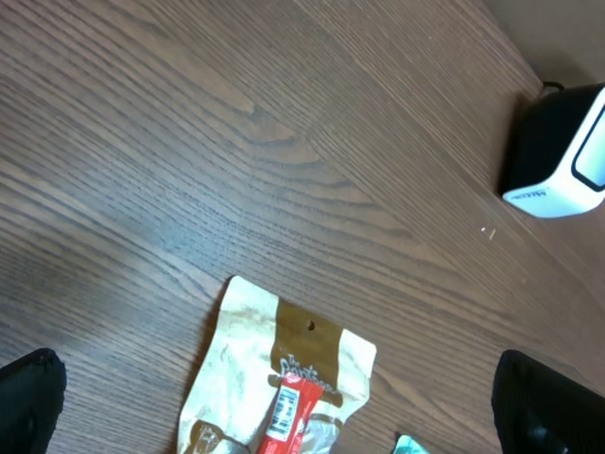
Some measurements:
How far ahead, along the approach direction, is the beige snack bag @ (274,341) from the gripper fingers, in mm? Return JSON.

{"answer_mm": 151}

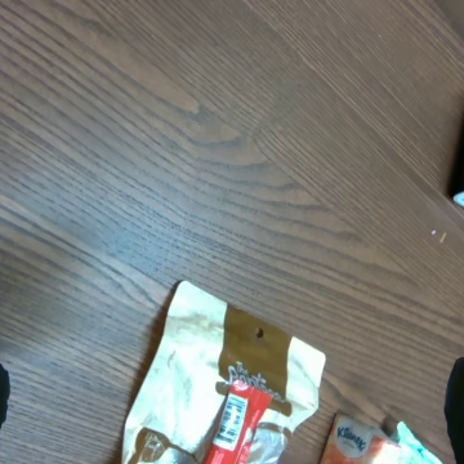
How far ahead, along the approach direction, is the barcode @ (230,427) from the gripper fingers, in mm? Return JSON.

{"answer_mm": 116}

